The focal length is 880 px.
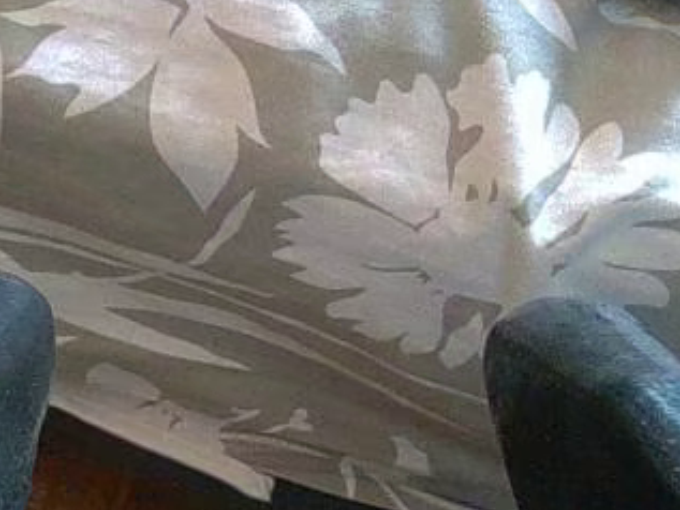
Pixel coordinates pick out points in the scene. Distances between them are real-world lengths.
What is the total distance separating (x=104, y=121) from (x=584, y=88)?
0.391 ft

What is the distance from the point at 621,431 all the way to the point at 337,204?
155 millimetres

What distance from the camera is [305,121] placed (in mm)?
217

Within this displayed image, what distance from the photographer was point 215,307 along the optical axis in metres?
0.275

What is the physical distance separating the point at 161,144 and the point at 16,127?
41 mm

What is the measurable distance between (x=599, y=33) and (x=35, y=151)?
0.148 m

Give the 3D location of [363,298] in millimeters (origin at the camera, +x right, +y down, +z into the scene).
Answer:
(6, 13, 251)

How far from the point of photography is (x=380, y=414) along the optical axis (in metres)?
0.306

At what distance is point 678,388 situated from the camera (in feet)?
0.252

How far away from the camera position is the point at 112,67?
0.700 feet

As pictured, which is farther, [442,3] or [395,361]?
[395,361]

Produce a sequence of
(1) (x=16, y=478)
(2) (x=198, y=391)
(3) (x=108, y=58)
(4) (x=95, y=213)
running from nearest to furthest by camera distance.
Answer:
(1) (x=16, y=478) < (3) (x=108, y=58) < (4) (x=95, y=213) < (2) (x=198, y=391)

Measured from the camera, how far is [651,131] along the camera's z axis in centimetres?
22.1

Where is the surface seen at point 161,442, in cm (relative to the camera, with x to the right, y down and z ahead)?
(-7.8, 8.3, 37.1)

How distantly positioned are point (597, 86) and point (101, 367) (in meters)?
0.204

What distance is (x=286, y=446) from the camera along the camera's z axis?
0.348 meters

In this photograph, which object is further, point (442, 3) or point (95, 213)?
point (95, 213)

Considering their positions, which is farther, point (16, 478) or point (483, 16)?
point (483, 16)

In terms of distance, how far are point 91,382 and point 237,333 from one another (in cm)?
8.9

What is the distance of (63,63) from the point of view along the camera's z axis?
213mm

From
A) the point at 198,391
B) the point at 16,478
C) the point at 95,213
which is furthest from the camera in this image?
the point at 198,391

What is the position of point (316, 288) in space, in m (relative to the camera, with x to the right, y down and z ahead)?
(-0.007, 0.010, 0.252)

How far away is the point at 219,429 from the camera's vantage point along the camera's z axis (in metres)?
0.351
